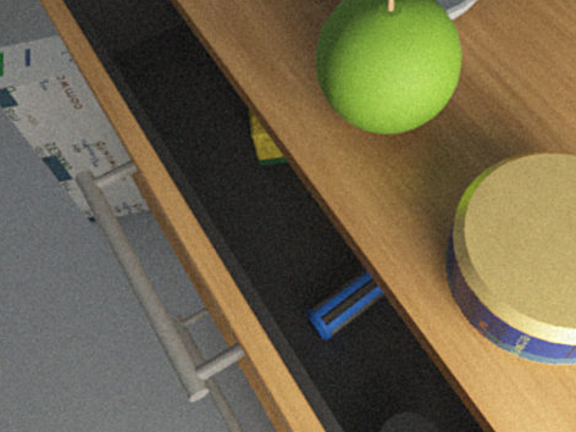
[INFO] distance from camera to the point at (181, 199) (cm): 32.8
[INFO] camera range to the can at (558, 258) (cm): 23.6
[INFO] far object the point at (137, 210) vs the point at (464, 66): point at (137, 210)
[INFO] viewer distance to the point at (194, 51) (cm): 51.6
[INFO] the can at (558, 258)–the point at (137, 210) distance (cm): 72.5
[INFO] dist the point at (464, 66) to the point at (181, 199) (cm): 16.3
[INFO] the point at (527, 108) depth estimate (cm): 31.5
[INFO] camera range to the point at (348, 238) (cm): 29.7
